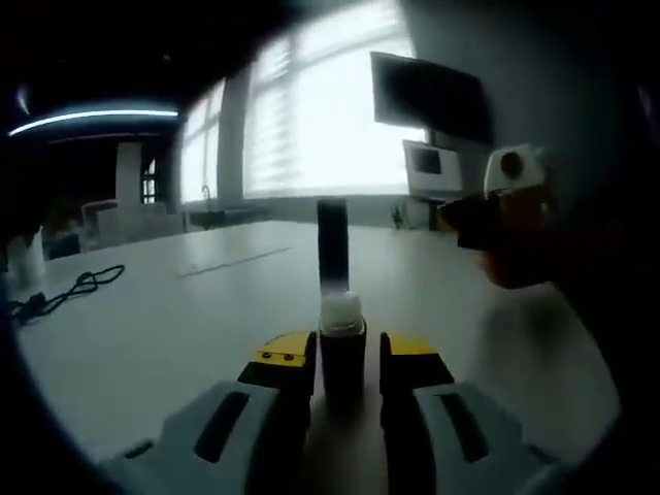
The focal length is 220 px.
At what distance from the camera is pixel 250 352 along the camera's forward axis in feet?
0.586

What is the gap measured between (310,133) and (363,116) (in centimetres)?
46.0

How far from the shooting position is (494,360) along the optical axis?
0.136m

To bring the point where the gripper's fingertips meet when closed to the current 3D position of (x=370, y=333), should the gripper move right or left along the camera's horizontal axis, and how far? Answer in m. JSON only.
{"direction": "right", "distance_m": 0.036}

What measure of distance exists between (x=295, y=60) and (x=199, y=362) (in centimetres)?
226.7

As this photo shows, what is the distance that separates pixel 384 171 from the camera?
130.6 cm

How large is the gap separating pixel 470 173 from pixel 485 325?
1.048m

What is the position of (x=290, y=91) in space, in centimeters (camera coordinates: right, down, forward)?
(-42.4, -133.2, 160.0)

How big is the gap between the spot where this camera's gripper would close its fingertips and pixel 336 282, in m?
0.104

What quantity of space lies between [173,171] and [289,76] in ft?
11.152

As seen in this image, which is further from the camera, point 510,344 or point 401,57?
point 401,57

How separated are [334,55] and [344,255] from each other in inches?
73.07

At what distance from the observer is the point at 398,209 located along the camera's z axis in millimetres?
893

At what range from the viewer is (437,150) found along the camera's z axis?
0.923 m

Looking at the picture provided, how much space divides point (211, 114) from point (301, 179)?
214.3 centimetres

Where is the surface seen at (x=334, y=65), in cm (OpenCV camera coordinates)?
(-2.4, -138.0, 132.6)

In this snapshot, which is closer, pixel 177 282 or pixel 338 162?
pixel 177 282

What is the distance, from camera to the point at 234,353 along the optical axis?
0.572ft

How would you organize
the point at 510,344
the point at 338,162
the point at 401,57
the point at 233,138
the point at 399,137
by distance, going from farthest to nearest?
1. the point at 233,138
2. the point at 338,162
3. the point at 399,137
4. the point at 401,57
5. the point at 510,344

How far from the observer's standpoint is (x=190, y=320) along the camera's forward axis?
21.9cm

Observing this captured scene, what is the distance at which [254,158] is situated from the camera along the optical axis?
6.470 feet

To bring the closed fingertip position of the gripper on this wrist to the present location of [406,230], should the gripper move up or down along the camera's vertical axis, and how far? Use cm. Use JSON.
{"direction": "up", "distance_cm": 8.7}

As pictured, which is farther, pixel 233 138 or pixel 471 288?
pixel 233 138

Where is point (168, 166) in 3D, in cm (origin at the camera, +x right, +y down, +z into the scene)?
(-371.8, -161.5, 354.4)

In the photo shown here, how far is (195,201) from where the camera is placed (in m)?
2.921

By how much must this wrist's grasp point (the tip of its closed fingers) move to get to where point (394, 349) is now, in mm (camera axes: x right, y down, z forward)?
(30, 1, -32)

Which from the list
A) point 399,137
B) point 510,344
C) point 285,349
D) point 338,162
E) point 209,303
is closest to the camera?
point 285,349
